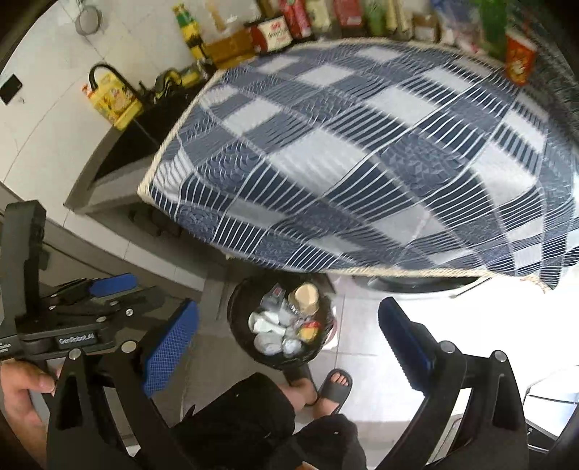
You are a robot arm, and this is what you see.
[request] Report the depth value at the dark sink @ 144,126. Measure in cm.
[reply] 62.3 cm
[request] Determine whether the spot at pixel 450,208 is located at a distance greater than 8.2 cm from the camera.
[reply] yes
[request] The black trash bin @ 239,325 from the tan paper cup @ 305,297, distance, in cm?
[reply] 19.2 cm
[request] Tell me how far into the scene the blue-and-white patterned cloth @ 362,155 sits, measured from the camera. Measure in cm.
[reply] 19.4 cm
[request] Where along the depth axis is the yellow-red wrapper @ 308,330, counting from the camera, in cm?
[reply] 50.6 cm
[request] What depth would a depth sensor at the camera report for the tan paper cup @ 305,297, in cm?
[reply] 48.1 cm
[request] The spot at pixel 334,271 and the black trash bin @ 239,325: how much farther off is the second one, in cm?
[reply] 7.4 cm
